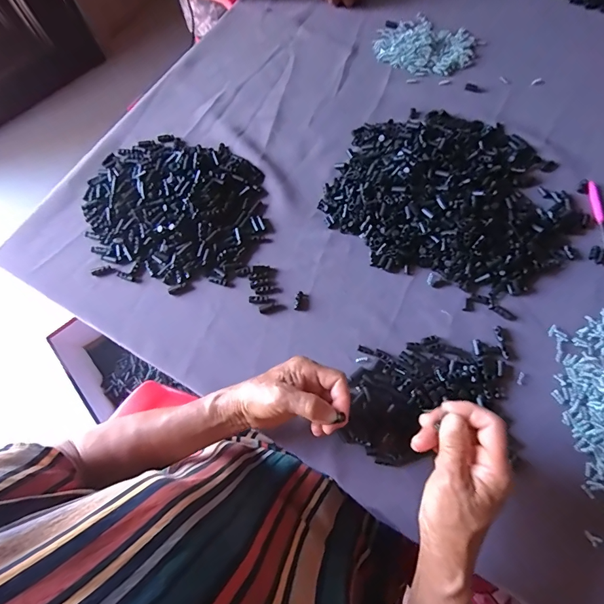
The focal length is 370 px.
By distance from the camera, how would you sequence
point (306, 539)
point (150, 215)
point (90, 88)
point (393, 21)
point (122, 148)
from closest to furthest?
point (306, 539)
point (150, 215)
point (122, 148)
point (393, 21)
point (90, 88)

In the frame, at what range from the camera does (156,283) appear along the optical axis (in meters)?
0.49

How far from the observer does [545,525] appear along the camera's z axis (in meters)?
0.37

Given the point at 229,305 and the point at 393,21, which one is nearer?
the point at 229,305

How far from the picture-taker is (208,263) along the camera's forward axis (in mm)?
486

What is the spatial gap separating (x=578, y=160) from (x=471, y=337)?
1.043 feet

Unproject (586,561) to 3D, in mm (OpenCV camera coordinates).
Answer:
(274, 250, 358)

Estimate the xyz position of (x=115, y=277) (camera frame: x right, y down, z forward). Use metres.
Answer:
(-0.251, -0.033, 0.501)

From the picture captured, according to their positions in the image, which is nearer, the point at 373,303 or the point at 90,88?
the point at 373,303

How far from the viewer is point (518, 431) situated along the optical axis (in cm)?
40.5

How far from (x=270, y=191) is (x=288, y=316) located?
191 millimetres

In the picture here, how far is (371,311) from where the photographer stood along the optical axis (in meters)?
0.46

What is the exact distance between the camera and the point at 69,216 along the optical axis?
538mm

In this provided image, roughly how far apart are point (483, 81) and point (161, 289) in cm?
58.9

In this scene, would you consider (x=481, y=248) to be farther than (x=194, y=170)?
No

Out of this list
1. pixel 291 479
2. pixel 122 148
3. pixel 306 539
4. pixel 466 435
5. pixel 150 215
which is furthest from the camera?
pixel 122 148

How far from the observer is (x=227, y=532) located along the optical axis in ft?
0.91

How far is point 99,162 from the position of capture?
569mm

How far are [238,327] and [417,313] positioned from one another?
0.22m

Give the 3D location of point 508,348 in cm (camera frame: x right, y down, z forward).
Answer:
(23.9, 5.4, 43.2)

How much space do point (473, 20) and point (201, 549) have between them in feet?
2.81

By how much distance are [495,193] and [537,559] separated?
41.4 cm

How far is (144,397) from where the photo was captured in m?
0.48
